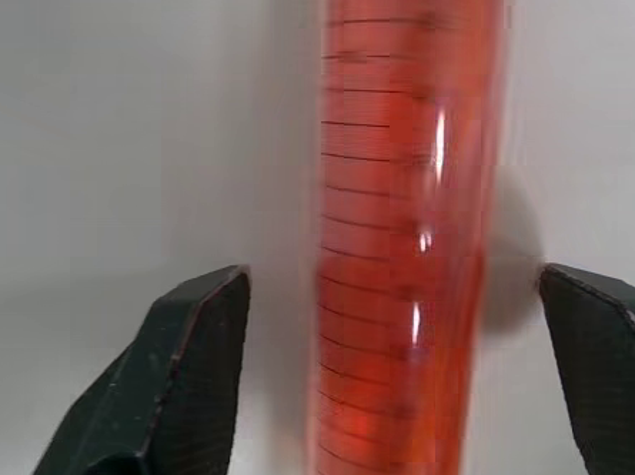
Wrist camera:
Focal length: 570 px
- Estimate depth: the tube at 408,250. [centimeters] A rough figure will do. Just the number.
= 8
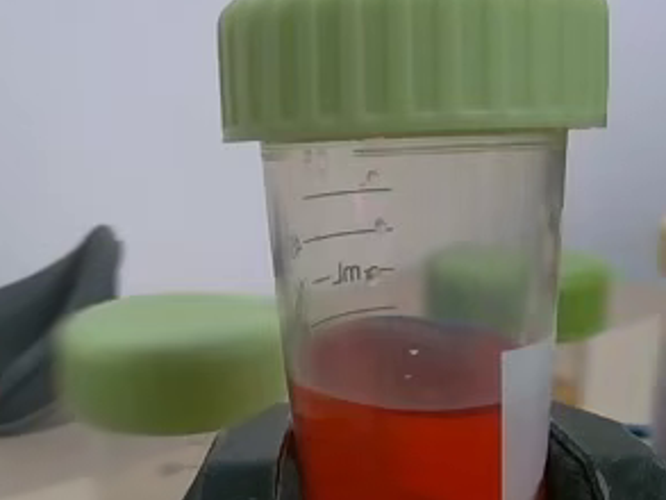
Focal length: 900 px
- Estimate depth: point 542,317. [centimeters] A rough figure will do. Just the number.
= 7
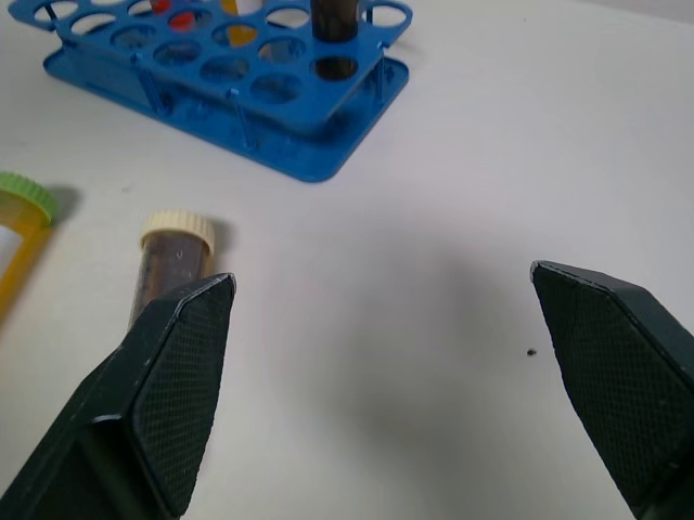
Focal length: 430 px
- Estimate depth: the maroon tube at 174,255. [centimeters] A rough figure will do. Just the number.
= 20
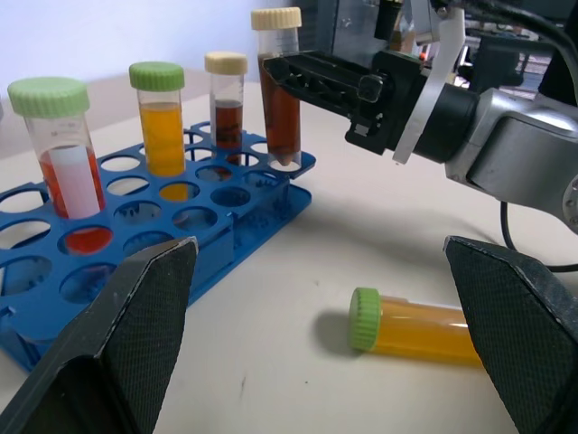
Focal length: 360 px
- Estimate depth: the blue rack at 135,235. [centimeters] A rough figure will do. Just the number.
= 21
